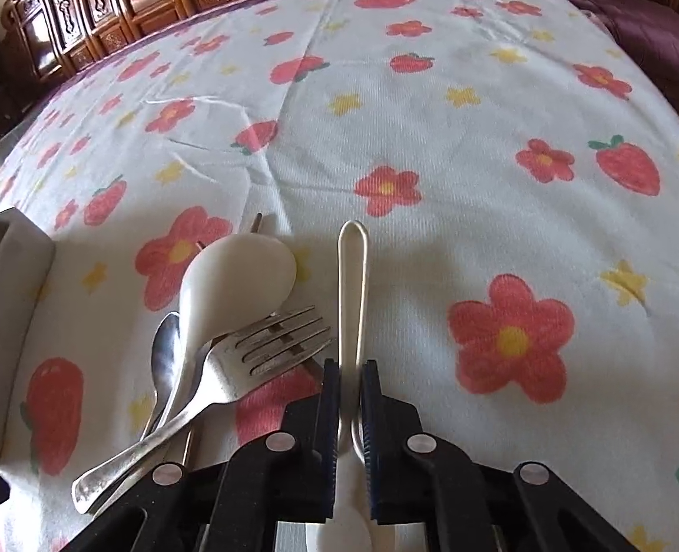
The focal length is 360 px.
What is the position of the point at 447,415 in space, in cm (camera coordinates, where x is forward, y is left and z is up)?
(12.6, -4.1, -5.3)

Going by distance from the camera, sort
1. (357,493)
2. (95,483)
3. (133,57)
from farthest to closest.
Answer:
(133,57), (95,483), (357,493)

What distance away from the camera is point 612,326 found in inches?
4.89

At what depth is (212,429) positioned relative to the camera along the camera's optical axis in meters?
0.142

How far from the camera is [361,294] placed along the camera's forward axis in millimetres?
142

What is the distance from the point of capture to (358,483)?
10.5cm

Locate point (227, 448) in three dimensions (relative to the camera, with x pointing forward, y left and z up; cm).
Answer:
(13.7, 4.8, -7.3)

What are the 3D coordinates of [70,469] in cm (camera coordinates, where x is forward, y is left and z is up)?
(14.3, 15.6, -11.0)

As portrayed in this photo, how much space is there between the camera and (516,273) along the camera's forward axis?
14.8cm

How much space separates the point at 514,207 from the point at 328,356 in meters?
0.115

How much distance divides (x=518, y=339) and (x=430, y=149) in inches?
4.64

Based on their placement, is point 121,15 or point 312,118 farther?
point 121,15

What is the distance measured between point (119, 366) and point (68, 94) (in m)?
0.715

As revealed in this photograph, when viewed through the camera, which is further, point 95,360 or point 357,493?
point 95,360

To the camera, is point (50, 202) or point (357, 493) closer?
point (357, 493)

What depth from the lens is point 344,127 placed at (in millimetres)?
221

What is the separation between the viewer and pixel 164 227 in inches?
8.41

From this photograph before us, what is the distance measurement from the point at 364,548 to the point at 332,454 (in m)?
0.050

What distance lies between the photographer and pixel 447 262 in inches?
6.22

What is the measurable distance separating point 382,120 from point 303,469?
207 mm

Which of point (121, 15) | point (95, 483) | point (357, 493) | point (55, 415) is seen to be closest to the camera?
point (357, 493)

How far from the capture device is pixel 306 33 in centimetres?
32.4

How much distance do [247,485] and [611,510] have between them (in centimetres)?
13.6
